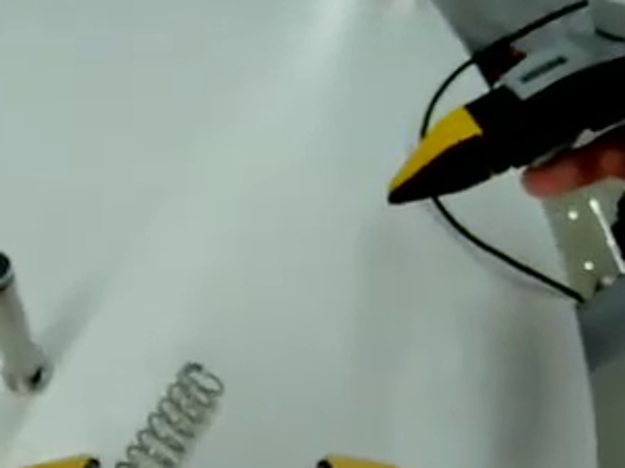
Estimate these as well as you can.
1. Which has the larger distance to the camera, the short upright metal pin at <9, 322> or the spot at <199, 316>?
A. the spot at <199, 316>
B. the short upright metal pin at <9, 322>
A
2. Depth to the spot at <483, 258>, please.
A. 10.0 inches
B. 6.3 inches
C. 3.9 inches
A
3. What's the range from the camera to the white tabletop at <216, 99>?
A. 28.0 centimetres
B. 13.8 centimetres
A
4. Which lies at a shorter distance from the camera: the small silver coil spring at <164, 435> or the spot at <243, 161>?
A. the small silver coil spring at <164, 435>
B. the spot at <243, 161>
A
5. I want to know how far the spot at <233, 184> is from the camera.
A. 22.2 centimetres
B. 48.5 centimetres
A
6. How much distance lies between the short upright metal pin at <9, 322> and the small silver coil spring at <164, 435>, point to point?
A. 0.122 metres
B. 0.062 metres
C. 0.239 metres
B
